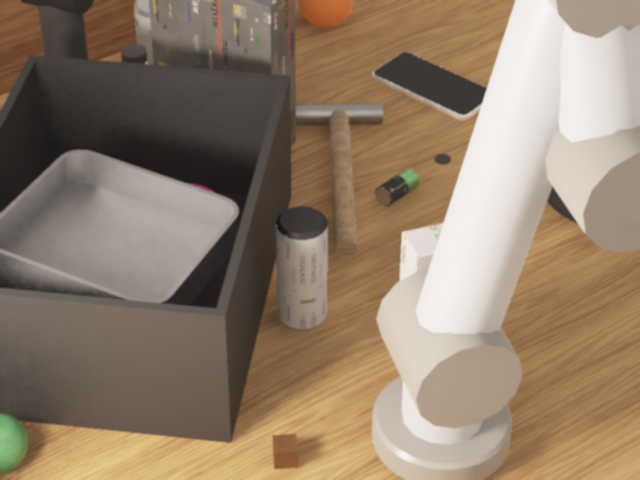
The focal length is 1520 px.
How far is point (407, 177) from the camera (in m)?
1.790
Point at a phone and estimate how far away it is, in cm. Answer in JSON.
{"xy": [432, 85], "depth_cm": 196.8}
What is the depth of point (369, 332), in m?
1.622
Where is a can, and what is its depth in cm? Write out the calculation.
Location: (301, 267)
Edge pixels: (277, 268), (326, 268)
Span in the image = 326 − 277 = 49 px
Real span ≈ 5.1 cm
Depth = focal length × real span ÷ span in the image = 1520 × 5.1 ÷ 49 = 158.2 cm
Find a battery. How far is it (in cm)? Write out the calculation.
Location: (397, 187)
Edge pixels: (378, 200), (416, 174)
Span in the image = √((416 − 378)² + (200 − 174)²) = 46 px
Real span ≈ 5.5 cm
Depth = focal length × real span ÷ span in the image = 1520 × 5.5 ÷ 46 = 181.7 cm
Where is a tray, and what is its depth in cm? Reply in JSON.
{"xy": [114, 233], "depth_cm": 158.9}
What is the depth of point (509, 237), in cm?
130.1
